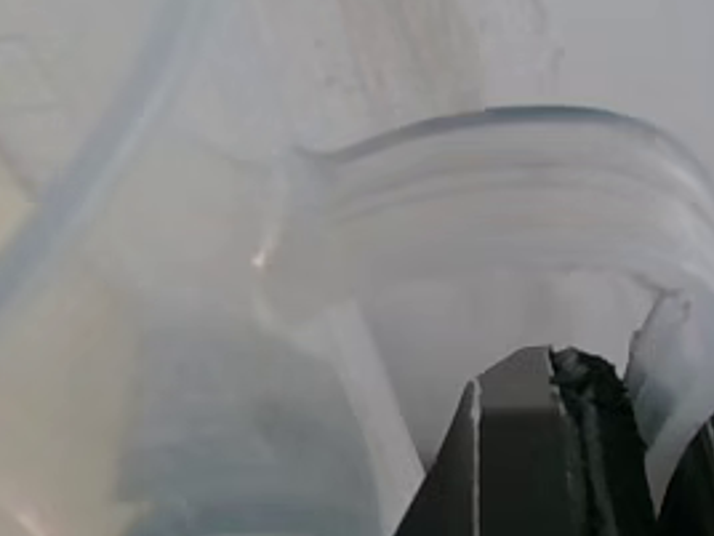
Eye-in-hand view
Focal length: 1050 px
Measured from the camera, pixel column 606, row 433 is 0.070 meters away.
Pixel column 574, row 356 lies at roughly 0.079 meters from the camera.
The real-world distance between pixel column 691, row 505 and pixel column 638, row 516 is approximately 0.004 meters.
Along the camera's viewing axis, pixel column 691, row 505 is 0.062 meters out.
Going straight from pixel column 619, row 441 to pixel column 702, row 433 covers 0.006 meters.
